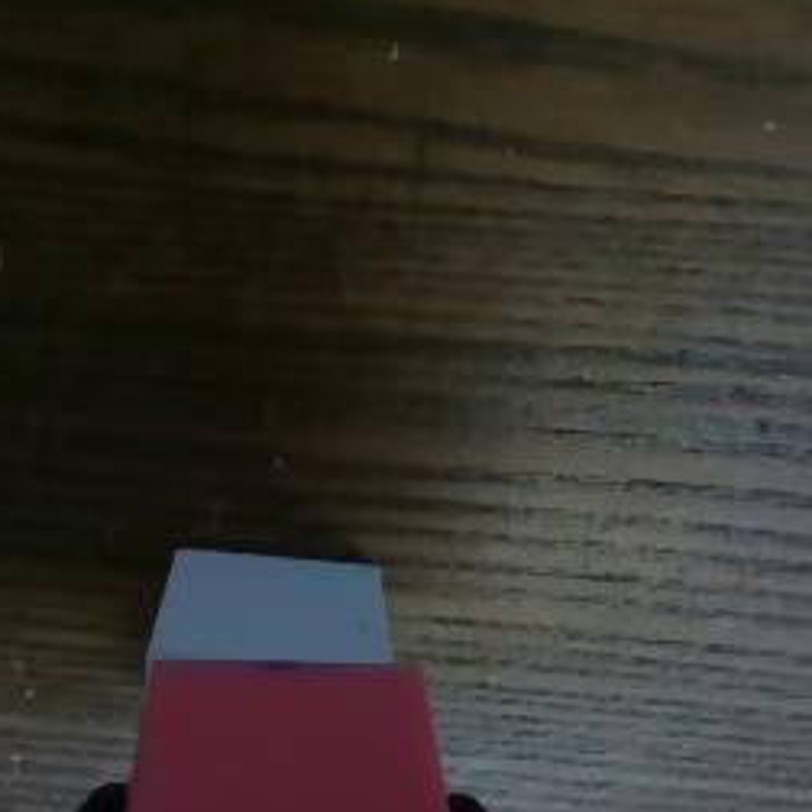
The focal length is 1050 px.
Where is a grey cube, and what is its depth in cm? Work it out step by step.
Location: (270, 609)
Opposite edges: (159, 608), (382, 605)
Span in pixels = √((382 − 159)² + (608 − 605)²) = 223 px
Actual span ≈ 2.5 cm
Depth = focal length × actual span ÷ span in pixels = 1050 × 2.5 ÷ 223 = 11.8 cm
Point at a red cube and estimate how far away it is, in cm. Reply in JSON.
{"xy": [292, 807], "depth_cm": 8.0}
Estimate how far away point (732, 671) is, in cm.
13.5
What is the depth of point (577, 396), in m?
0.123
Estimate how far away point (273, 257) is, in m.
0.119
